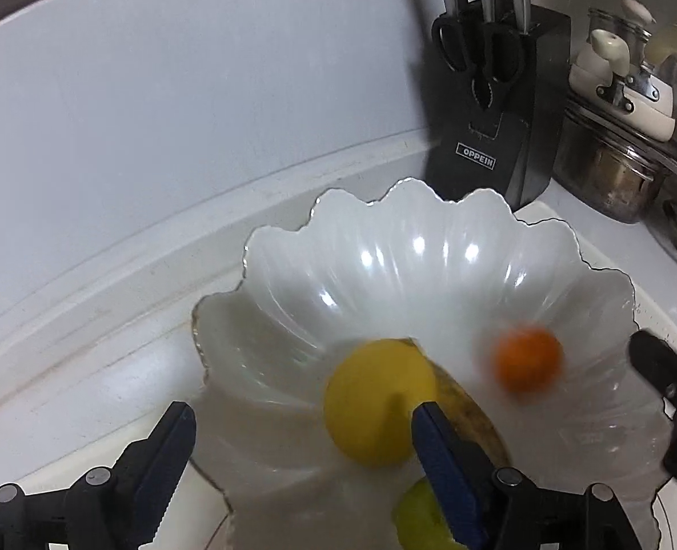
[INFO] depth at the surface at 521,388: 7.7 in
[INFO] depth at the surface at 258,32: 7.8 in
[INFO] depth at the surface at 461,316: 9.5 in
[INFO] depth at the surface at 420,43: 11.2 in
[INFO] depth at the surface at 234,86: 8.4 in
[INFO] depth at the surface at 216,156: 9.4 in
